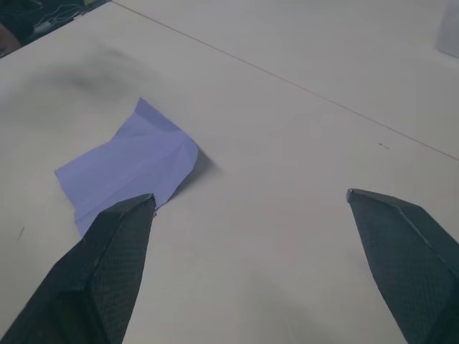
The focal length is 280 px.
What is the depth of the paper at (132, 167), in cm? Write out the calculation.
Actual size ≈ 12.8 cm
Opposite edges: (74, 216), (179, 128)
Size in pixels = sqrt((179 - 74)^2 + (216 - 128)^2) = 137 px
Depth = focal length * actual size / size in pixels = 280 * 12.8 / 137 = 26.2 cm
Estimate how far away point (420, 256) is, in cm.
6.5
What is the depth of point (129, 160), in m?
0.283
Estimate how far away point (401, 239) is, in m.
0.072
